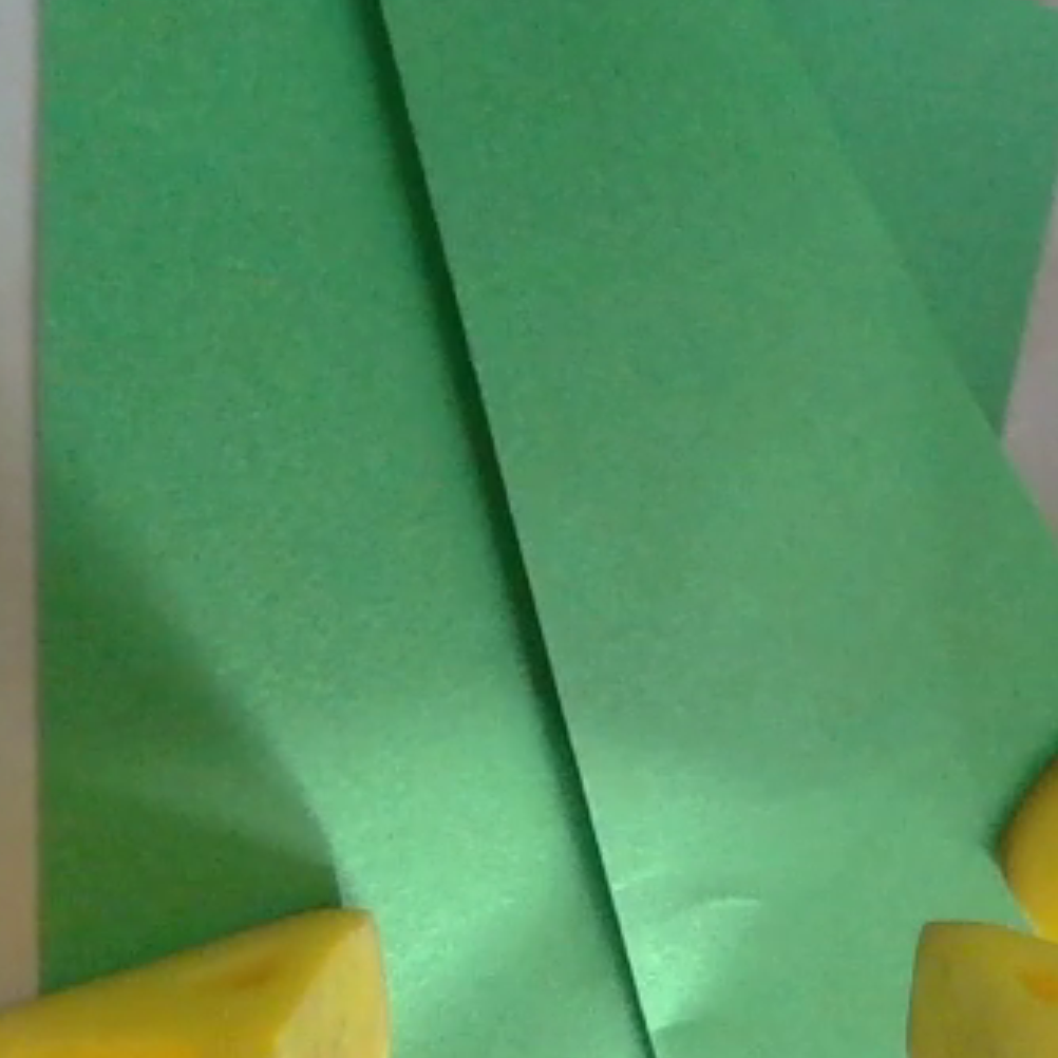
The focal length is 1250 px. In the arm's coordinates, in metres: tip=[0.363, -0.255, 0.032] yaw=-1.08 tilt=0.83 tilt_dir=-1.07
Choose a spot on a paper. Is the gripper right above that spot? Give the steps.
Paper: at (597, 549)
Spot straight below the gripper: (505, 878)
Offset right in the image ≈ 0.008 m
Offset up in the image ≈ 0.028 m
Image right, in the arm's axes = (cos(yaw), sin(yaw)) = (cos(-1.08), sin(-1.08)) = (0.471, -0.882)
Image up, in the arm's axes = (-sin(yaw), cos(yaw)) = (0.882, 0.471)
Move = offset right · image right + offset up · image up = 0.008 · (0.471, -0.882) + 0.028 · (0.882, 0.471) = (0.028, 0.006) m
New position = tip + move = (0.363, -0.255) + (0.028, 0.006) = (0.391, -0.249) m
Distance to move = √(0.028² + 0.006²) = 0.029 m
Lined up (within 0.02 m)? 0.029 ≥ 0.02, so no
